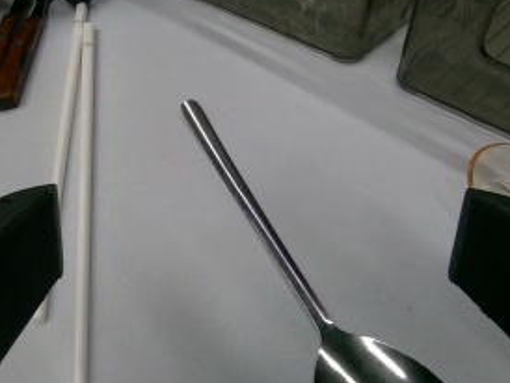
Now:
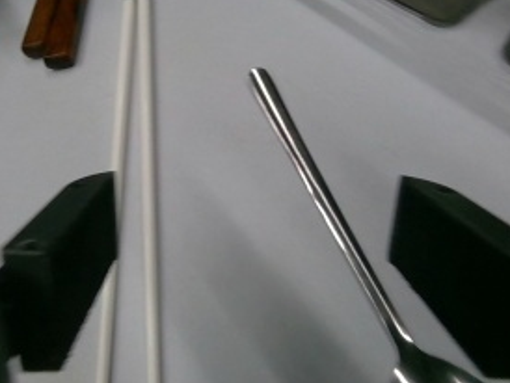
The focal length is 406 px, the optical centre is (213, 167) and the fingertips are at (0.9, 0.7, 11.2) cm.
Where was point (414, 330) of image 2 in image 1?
[334, 313]
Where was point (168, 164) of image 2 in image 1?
[105, 185]
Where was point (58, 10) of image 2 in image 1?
[5, 59]
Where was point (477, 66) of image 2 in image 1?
[378, 92]
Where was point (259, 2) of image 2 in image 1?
[193, 50]
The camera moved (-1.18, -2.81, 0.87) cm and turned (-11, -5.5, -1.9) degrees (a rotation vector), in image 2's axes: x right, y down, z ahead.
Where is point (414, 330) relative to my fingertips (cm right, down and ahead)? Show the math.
Same point in image 1: (334, 313)
Lens distortion: small
With the camera's turn undone = (334, 313) rotated by (11, 5.5, 1.9) degrees = (367, 237)
Disparity in y = 237 − 330 = -93 px
Pixels from centre = 237 − 167 = 70 px
Depth = (focal length × move down − pixels from centre × move ahead) ÷ disparity = (406 × (-2.81) − 70 × 0.87) ÷ (-93) = (-1140.86 − 60.9) ÷ (-93) = -1201.76 ÷ (-93) = 12.9 cm
Right of the camera = (x − centre x) × depth ÷ focal length = (414 − 213) × 12.9 ÷ 406 = 6.4 cm
Down from the camera = (y − centre y) × depth ÷ focal length = (330 − 167) × 12.9 ÷ 406 = 5.2 cm
From the fingertips = (right, down, depth) − fingertips = (6.4, 5.2, 12.9) − (0.9, 0.7, 11.2) = (5.5, 4.5, 1.7) cm
Is that point where the fingertips would close? no
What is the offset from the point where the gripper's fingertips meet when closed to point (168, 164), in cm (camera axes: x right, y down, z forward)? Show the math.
Same point in image 1: (105, 185)
Lens distortion: small
With the camera's turn undone = (105, 185) rotated by (11, 5.5, 1.9) degrees = (146, 104)
Disparity in y = 104 − 164 = -60 px
Pixels from centre = 104 − 167 = -63 px
Depth = (focal length × move down − pixels from centre × move ahead) ÷ disparity = (406 × (-2.81) − (-63) × 0.87) ÷ (-60) = (-1140.86 − (-54.81)) ÷ (-60) = -1086.05 ÷ (-60) = 18.1 cm
Right of the camera = (x − centre x) × depth ÷ focal length = (168 − 213) × 18.1 ÷ 406 = -2.0 cm
Down from the camera = (y − centre y) × depth ÷ focal length = (164 − 167) × 18.1 ÷ 406 = -0.1 cm
From the fingertips = (right, down, depth) − fingertips = (-2.0, -0.1, 18.1) − (0.9, 0.7, 11.2) = (-2.9, -0.8, 6.9) cm
Is that point where the fingertips would close? no
